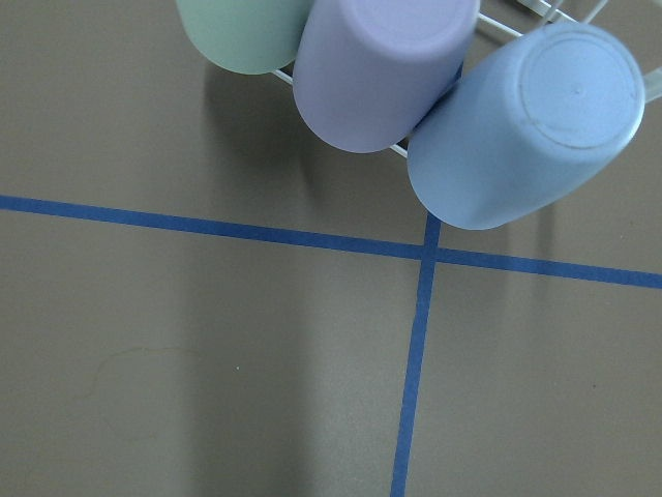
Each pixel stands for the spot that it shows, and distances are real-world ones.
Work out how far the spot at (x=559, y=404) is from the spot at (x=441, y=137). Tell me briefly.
Approximately 22.4 cm.
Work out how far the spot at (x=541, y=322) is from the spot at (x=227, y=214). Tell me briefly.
Approximately 23.1 cm.
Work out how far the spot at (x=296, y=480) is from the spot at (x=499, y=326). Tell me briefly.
Approximately 18.2 cm.
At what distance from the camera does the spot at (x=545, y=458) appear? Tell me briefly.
33.4 cm.
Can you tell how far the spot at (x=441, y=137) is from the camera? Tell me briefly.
Looks like 21.9 cm.
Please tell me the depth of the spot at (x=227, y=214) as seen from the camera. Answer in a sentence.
It's 33.7 cm away.
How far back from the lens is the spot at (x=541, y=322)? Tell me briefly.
Looks like 32.9 cm.
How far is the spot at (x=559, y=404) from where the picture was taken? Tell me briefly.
Depth: 33.2 cm.
